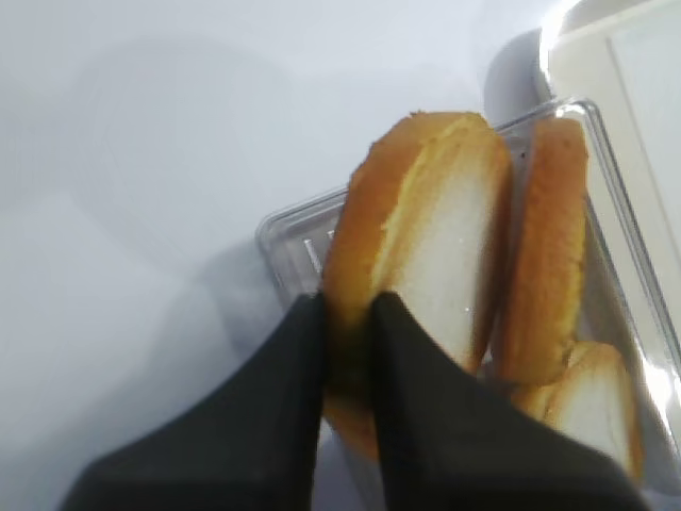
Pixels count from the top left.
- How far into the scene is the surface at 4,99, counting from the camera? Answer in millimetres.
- Around 221 millimetres.
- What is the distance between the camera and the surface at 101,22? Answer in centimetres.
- Around 22.3 centimetres.
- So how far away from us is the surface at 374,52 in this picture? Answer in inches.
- Around 9.2 inches.
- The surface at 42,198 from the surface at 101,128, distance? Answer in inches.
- Around 1.5 inches.
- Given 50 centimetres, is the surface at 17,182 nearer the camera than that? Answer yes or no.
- Yes.
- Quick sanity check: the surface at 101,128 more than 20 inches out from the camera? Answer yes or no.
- No.
